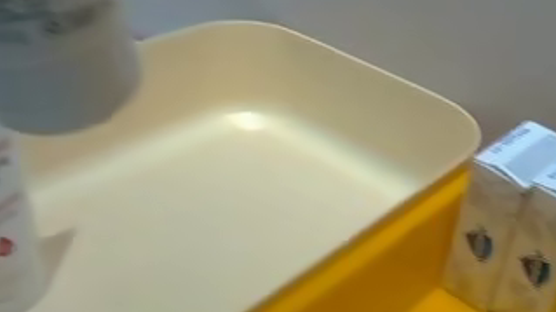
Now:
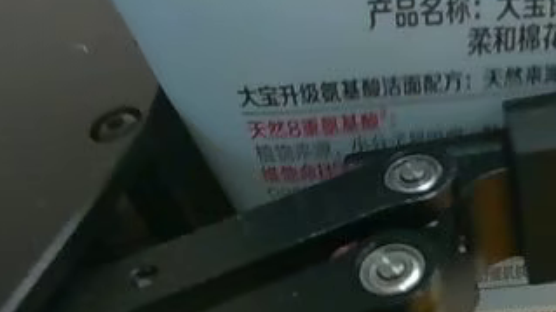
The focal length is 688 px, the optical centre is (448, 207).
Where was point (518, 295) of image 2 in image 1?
out of view
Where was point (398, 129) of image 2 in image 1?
out of view
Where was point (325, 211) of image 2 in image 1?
out of view
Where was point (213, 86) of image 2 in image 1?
out of view
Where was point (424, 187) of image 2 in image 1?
out of view
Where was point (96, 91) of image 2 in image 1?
out of view
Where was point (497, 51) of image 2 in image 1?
out of view
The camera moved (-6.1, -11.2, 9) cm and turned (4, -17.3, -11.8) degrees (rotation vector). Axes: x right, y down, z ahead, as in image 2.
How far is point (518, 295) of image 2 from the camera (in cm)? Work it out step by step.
In image 1: out of view, so can't triangulate
Estimated depth ≈ 8.6 cm
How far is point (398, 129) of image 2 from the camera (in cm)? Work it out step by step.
In image 1: out of view, so can't triangulate
Estimated depth ≈ 6.9 cm
